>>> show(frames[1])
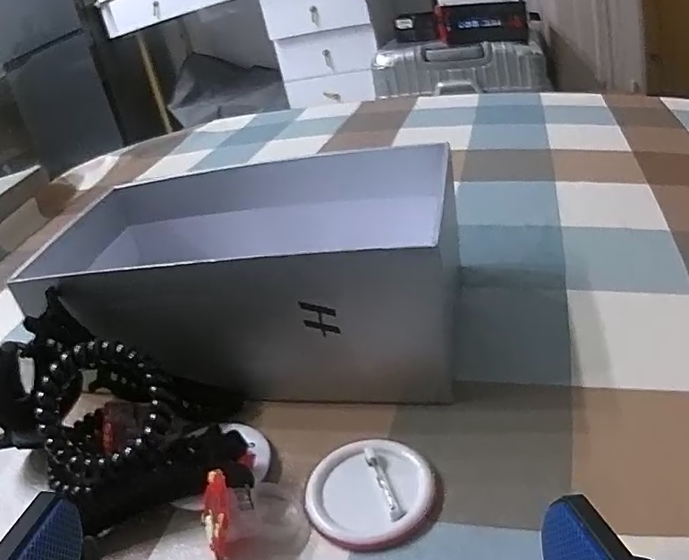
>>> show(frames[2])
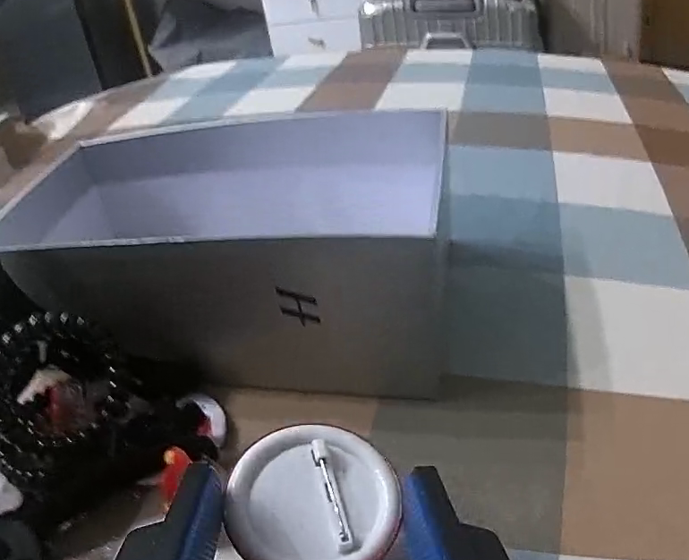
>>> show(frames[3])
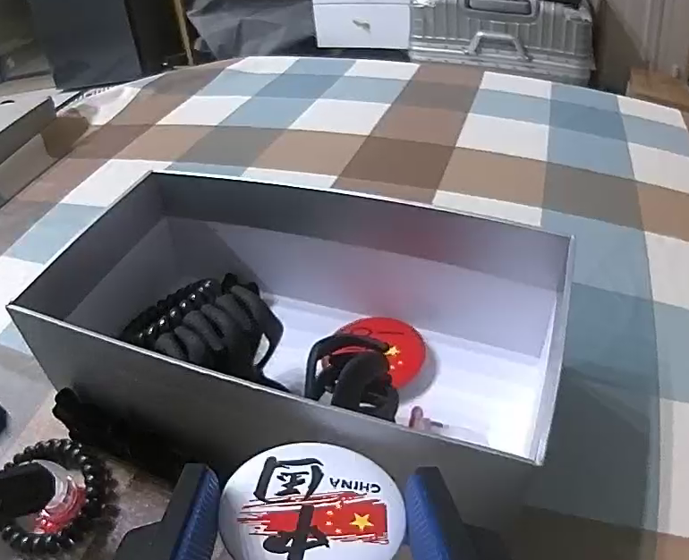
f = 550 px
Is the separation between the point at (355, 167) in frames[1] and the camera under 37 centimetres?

Yep.

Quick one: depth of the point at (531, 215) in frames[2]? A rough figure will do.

It's about 26 centimetres away.

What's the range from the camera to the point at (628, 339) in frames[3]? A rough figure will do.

23 centimetres or so.

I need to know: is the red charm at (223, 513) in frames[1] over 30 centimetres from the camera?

Nope.

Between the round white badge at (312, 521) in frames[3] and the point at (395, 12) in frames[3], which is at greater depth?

The point at (395, 12) in frames[3] is further away.

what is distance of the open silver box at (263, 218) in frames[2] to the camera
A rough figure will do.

Around 26 centimetres.

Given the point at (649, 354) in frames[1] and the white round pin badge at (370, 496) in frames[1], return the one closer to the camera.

The white round pin badge at (370, 496) in frames[1] is in front.

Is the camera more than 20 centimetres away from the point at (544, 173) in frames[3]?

Yep.

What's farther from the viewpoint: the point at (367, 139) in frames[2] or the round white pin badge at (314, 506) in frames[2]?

The more distant is the point at (367, 139) in frames[2].

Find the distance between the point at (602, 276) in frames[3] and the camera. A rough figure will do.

26 centimetres.

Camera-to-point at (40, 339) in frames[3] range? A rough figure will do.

Maybe 17 centimetres.

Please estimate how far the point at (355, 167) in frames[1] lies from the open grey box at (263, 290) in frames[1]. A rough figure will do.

I'd say 9 centimetres.

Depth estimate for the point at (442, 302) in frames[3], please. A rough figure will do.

Roughly 22 centimetres from the viewpoint.

